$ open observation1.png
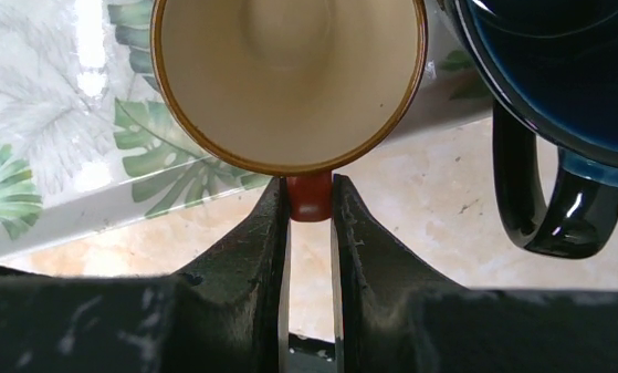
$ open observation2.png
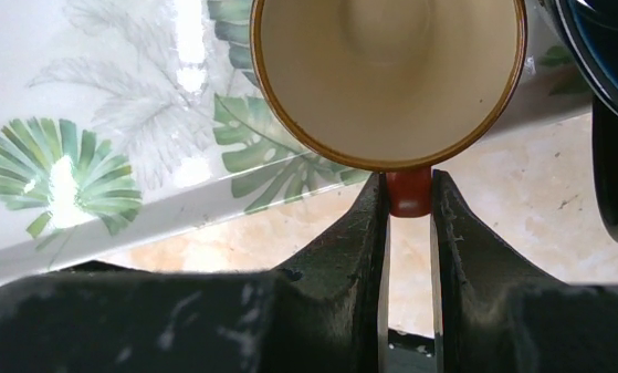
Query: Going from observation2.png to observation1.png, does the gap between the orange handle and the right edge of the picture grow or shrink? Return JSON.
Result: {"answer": "grow"}
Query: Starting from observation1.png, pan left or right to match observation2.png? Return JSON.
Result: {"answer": "left"}
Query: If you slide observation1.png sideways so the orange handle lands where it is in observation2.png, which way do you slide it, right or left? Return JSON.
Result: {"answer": "right"}
